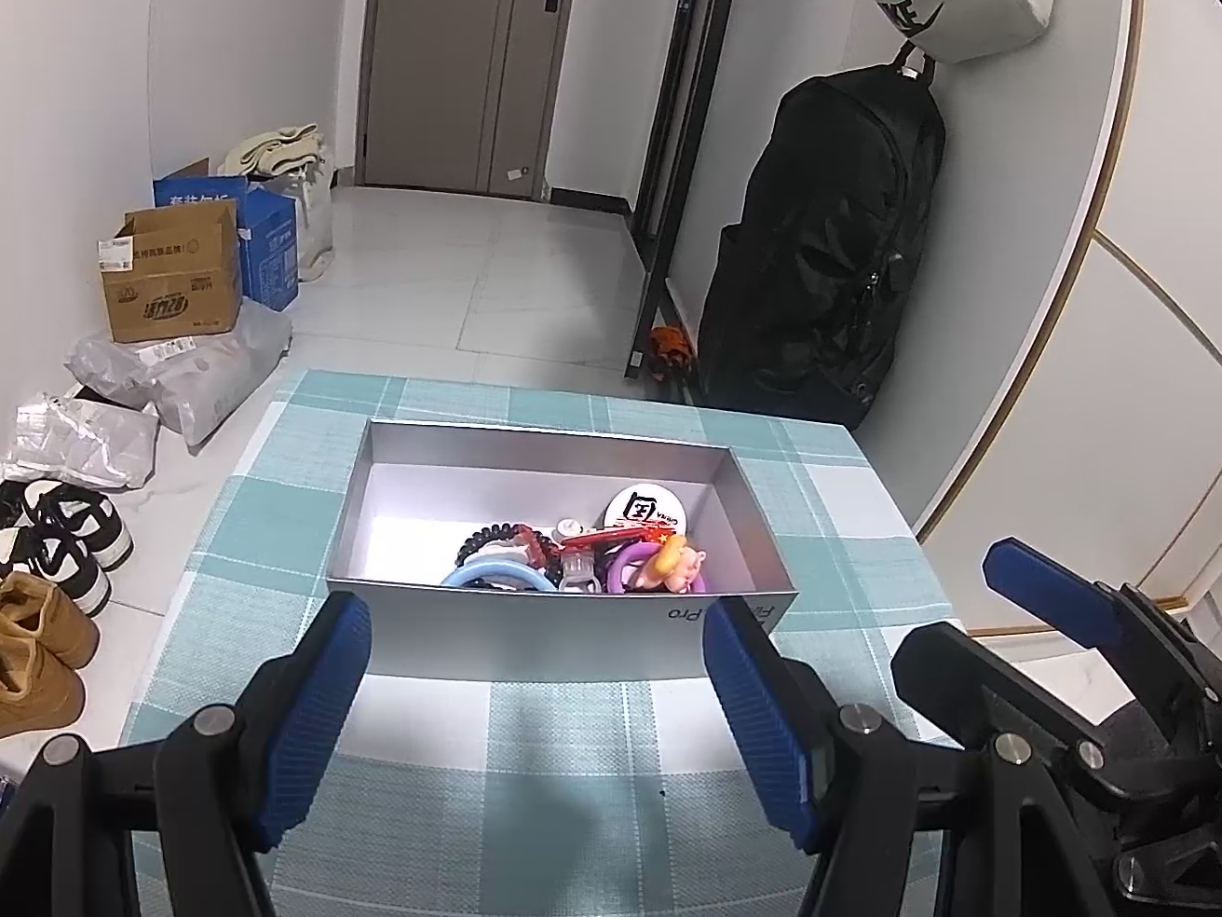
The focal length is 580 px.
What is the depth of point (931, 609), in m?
0.283
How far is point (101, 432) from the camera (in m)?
0.757
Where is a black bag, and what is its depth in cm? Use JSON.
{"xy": [806, 299], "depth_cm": 50.6}
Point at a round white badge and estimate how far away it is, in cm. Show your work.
Pixel: (640, 501)
Opposite edges: (610, 503), (683, 509)
Apparent size = √((683 − 610)² + (509 − 503)²) = 73 px
Actual size ≈ 3.8 cm
Depth = focal length × actual size ÷ apparent size = 580 × 3.8 ÷ 73 = 30.2 cm
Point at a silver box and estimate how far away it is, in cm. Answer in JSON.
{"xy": [423, 485], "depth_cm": 28.1}
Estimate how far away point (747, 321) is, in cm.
58.9
